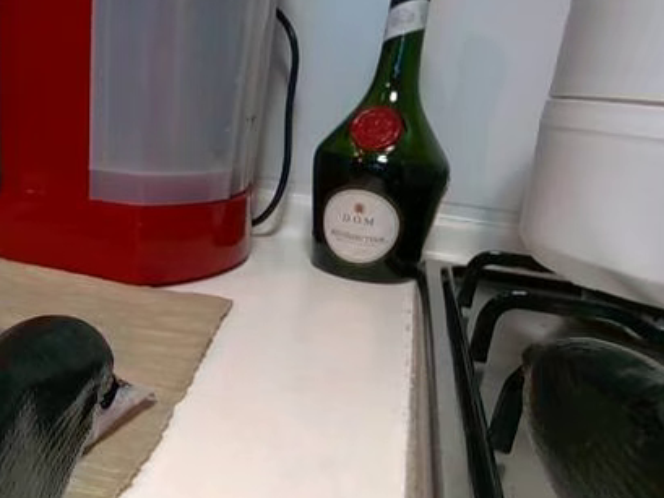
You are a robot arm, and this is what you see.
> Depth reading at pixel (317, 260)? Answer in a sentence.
Pixel (317, 260) sits about 49.7 centimetres away.
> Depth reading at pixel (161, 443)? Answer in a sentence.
Pixel (161, 443) sits about 22.8 centimetres away.
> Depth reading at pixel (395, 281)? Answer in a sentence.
Pixel (395, 281) sits about 48.5 centimetres away.
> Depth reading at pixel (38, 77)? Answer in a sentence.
Pixel (38, 77) sits about 37.1 centimetres away.
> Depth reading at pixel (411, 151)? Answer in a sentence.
Pixel (411, 151) sits about 46.4 centimetres away.
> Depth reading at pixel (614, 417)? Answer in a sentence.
Pixel (614, 417) sits about 8.1 centimetres away.
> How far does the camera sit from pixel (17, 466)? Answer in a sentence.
I'd say 6.5 centimetres.
